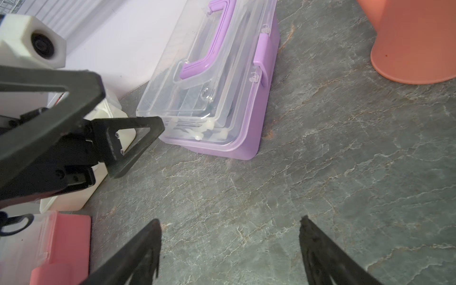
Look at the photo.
Prompt: What's the camera's distance to the purple latch at (263,59)? Give it in meters. Leave out the unit.
Response: 0.216

Prompt: What's the lateral misalignment of the purple latch at (263,59) relative to the jaws? Give it in meters. Leave out the unit. Count right as positive.
Response: 0.045

Prompt: The purple latch at (263,59) relative to the end effector axis, up/down, as seen from the wrist camera? Give it in meters. Leave out the unit. Use signs: + is up.
Response: 0.082

